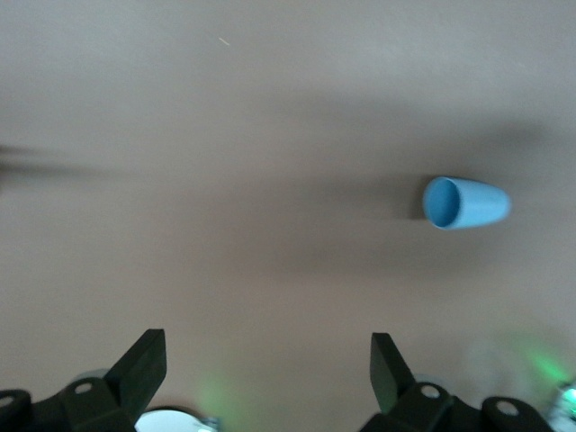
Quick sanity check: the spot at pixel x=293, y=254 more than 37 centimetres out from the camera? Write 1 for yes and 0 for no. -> 1
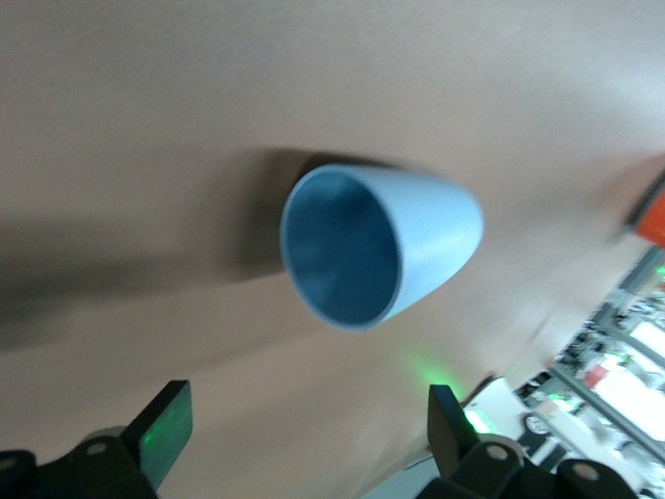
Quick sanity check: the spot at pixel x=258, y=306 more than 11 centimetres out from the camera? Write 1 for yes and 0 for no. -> 1
